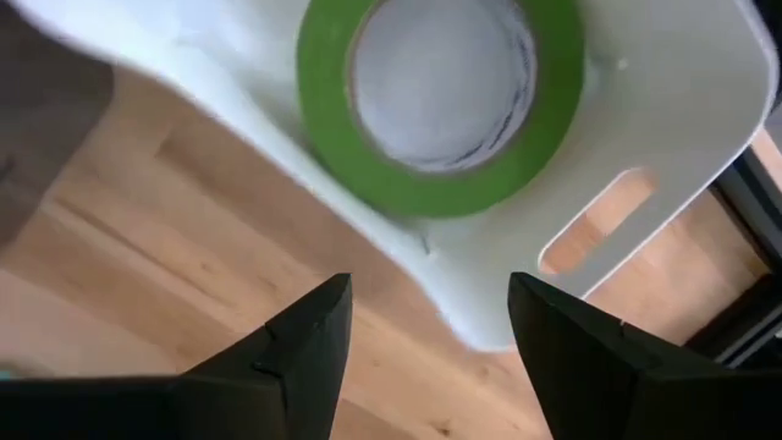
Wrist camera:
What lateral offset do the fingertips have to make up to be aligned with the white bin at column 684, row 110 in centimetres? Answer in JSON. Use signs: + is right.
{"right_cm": 10.0}
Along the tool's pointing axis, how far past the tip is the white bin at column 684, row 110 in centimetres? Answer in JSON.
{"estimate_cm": 6.1}
